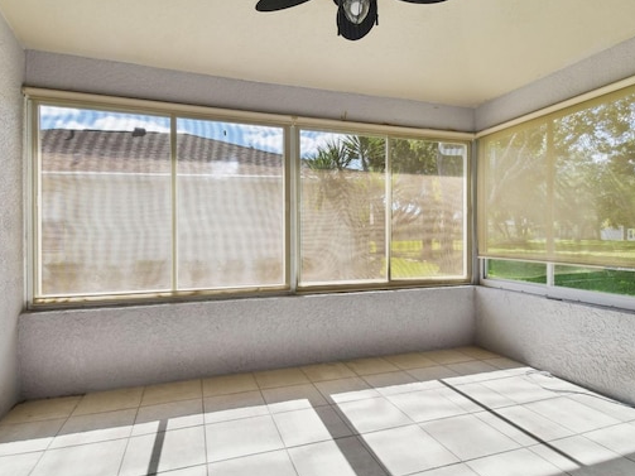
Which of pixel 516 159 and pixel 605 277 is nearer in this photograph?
pixel 605 277

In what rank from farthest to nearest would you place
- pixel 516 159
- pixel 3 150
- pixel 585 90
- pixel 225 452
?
pixel 516 159 > pixel 585 90 > pixel 3 150 > pixel 225 452

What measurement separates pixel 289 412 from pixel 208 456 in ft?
2.21

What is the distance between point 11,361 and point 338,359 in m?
2.66

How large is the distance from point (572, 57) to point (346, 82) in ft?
6.27

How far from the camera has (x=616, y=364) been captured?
280 cm

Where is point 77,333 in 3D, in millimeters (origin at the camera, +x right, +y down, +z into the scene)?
(-1915, 766, 2959)

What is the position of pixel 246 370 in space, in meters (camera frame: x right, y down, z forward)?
(-0.65, 1.22, 3.41)

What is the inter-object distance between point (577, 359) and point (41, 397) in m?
4.33

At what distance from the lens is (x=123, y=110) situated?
312 cm

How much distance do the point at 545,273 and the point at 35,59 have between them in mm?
4795

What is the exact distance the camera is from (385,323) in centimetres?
388

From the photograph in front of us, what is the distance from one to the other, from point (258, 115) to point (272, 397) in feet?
8.03

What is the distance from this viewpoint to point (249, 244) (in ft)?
11.4

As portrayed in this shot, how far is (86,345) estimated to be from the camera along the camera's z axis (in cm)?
298

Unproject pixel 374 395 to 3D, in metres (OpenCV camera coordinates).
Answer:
(0.44, 1.24, 2.90)

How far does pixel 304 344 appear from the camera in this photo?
3.59 metres

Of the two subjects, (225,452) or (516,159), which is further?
(516,159)

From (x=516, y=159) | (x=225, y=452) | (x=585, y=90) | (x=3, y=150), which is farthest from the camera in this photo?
(x=516, y=159)

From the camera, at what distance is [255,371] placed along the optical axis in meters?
3.43

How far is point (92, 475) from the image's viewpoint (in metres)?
1.96

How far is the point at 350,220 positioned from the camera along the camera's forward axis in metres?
3.82

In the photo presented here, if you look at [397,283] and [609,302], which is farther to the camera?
[397,283]
